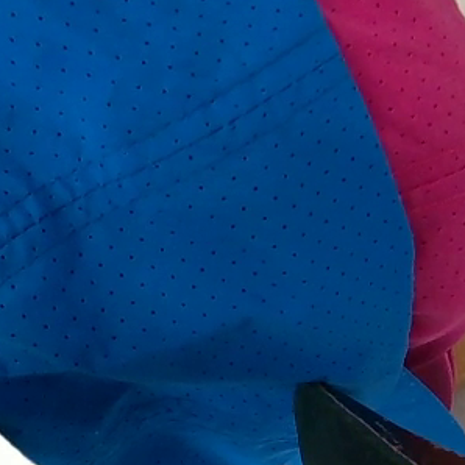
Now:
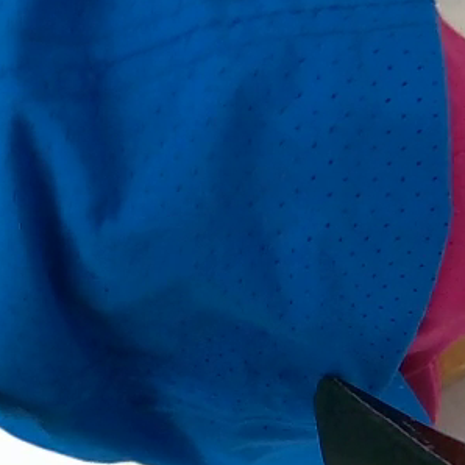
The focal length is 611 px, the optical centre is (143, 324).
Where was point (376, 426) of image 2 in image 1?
on the gripper
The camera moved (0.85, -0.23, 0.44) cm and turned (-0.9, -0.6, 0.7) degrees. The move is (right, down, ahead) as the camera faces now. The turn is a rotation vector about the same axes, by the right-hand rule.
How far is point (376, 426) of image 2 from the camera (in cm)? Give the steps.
Match in image 1: it moves with the camera, so can't triangulate
Estimated depth ~ 11.3 cm
